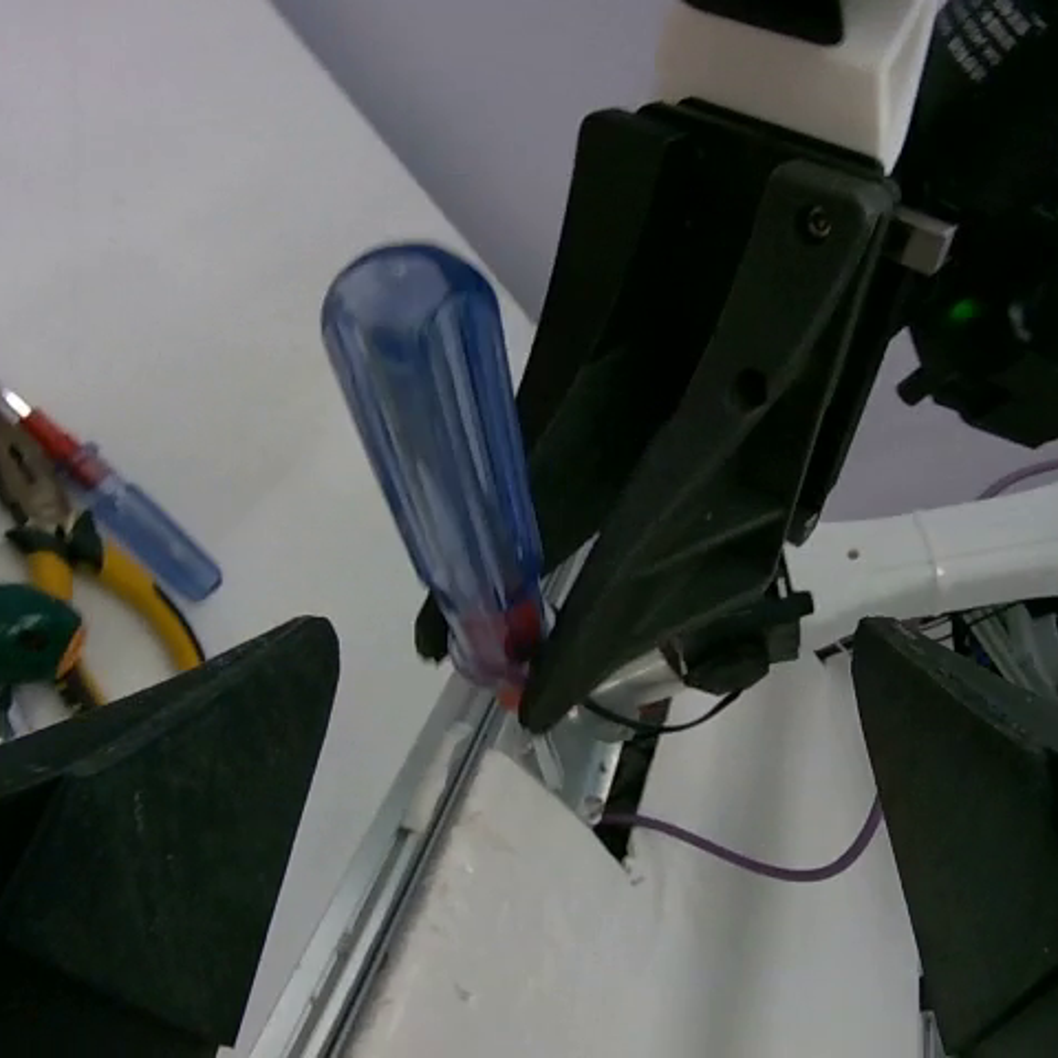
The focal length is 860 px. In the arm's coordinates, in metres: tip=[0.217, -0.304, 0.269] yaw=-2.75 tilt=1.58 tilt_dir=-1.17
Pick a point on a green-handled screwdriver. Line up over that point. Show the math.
Green-handled screwdriver: at (14, 633)
Spot straight below the gripper: (18, 931)
Error right in the picture ≈ -0.049 m
Error up in the picture ≈ 0.079 m
Picture right, in the arm's axes = (cos(yaw), sin(yaw)) = (cos(-2.75), sin(-2.75)) = (-0.924, -0.382)
Picture up, in the arm's axes = (-sin(yaw), cos(yaw)) = (0.382, -0.924)
Move = error right × picture right + error up × picture up = -0.049 × (-0.924, -0.382) + 0.079 × (0.382, -0.924) = (0.075, -0.054) m
Target = tip + move = (0.217, -0.304) + (0.075, -0.054) = (0.292, -0.358) m
Distance to move = √(0.075² + (-0.054)²) = 0.092 m
Lined up already (within 0.02 m)? 0.092 ≥ 0.02, so no
